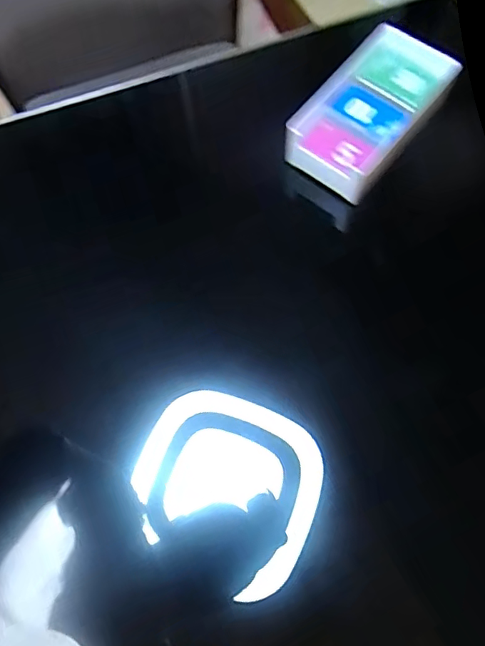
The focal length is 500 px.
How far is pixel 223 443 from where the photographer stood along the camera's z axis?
74.84 inches

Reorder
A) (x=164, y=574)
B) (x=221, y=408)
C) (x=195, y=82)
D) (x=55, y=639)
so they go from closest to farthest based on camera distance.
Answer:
1. (x=55, y=639)
2. (x=195, y=82)
3. (x=164, y=574)
4. (x=221, y=408)

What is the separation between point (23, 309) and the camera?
74.2 cm

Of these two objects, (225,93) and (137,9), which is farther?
(137,9)

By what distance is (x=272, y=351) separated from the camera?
87.5cm

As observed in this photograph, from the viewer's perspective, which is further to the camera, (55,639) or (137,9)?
(137,9)

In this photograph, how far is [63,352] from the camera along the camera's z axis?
2.504 feet

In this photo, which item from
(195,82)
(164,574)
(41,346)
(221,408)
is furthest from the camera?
(221,408)

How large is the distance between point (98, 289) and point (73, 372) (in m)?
0.138

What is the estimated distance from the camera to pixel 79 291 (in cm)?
77.3

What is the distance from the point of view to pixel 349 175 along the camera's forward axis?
564mm

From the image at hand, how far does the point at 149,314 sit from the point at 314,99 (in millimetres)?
422

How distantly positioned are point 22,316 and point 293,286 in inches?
16.48

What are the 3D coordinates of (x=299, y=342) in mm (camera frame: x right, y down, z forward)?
(97, 34, 856)

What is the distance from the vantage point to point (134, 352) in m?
0.845

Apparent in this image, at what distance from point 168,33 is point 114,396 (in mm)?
916

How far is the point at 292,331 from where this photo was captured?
0.853 metres

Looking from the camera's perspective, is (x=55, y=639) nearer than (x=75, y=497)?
Yes

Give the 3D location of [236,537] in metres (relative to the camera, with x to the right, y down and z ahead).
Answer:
(-0.012, 0.426, 0.994)

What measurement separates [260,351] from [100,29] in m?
0.873

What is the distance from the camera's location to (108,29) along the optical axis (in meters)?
1.176

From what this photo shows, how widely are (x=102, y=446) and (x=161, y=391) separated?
136 mm

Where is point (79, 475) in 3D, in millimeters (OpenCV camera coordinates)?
(-264, 248, 810)
